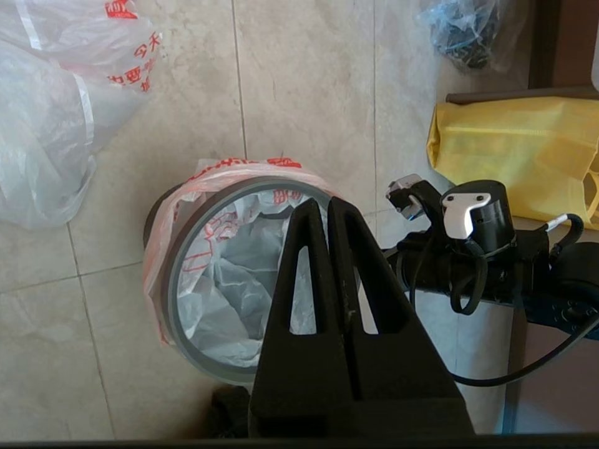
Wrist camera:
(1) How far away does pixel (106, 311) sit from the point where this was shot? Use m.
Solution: I'd estimate 0.668 meters.
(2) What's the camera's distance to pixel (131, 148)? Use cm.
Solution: The depth is 64.3 centimeters.
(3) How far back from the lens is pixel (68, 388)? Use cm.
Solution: It's about 65.8 centimeters away.
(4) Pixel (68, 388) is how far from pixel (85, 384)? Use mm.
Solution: Just about 27 millimeters.
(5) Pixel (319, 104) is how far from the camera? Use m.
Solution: It's about 0.793 meters away.
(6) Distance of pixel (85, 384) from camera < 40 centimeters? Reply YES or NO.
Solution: NO
